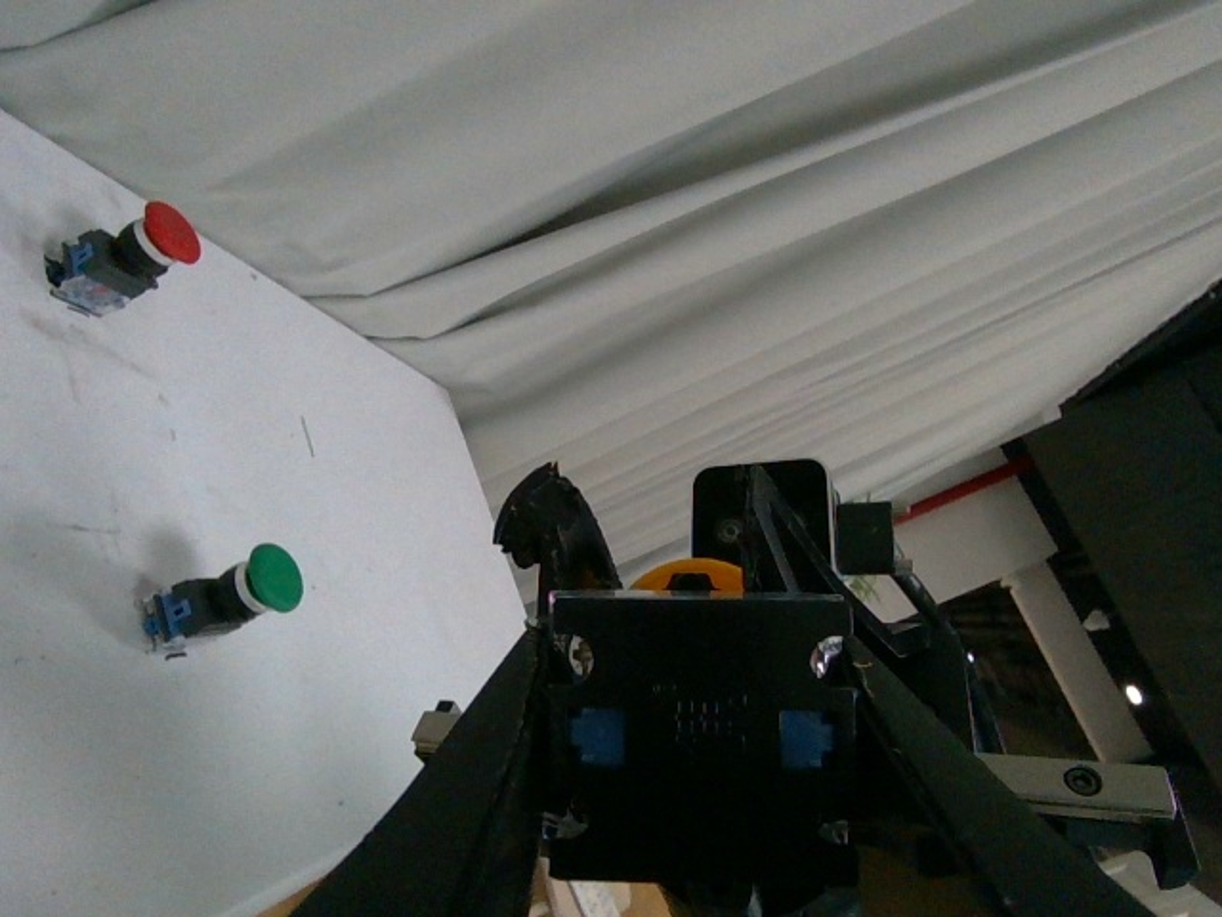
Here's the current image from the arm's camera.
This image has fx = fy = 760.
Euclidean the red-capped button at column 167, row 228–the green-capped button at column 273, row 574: 0.209 m
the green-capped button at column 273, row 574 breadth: 0.036 m
